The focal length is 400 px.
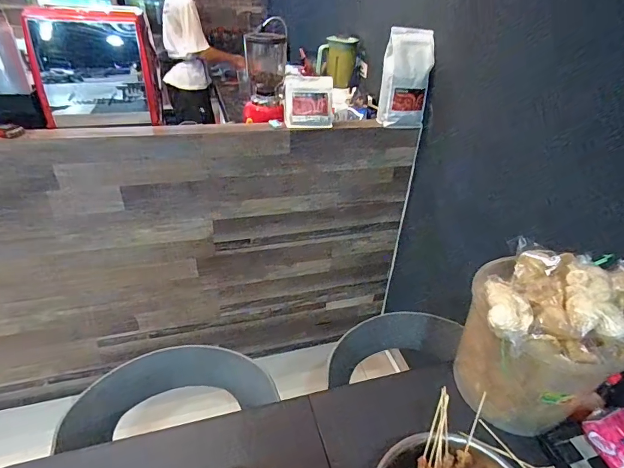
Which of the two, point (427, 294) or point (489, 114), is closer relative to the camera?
point (489, 114)

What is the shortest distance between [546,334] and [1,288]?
1601 millimetres

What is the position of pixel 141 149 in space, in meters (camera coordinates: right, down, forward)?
(-0.503, -0.251, 1.188)

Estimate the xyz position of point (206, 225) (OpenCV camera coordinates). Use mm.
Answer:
(-366, -29, 1390)

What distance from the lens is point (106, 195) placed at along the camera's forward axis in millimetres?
1225

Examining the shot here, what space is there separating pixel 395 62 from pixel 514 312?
89.2 cm

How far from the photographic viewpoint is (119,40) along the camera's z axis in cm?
116.4

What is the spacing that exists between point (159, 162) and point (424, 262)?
1.052 metres

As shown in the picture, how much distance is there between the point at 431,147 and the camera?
143.3cm

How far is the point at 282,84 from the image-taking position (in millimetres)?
1315

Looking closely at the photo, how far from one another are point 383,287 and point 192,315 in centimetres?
81.5

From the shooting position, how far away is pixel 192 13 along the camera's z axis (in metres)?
2.310

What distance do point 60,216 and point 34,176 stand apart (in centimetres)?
15.0

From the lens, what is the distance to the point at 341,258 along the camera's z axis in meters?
1.644

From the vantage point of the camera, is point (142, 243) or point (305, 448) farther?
point (142, 243)

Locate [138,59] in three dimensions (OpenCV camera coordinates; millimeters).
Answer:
(-521, -525, 1210)

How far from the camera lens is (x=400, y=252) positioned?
1.683 metres

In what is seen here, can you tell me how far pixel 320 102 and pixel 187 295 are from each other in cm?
85.2

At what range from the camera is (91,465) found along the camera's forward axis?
2.526 feet

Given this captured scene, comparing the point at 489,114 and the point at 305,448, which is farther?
the point at 489,114

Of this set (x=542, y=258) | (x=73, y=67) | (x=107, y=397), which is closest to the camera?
(x=542, y=258)

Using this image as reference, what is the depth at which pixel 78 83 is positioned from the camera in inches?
46.11

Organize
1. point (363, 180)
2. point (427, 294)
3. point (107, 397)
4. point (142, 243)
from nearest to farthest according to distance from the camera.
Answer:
point (107, 397)
point (142, 243)
point (363, 180)
point (427, 294)
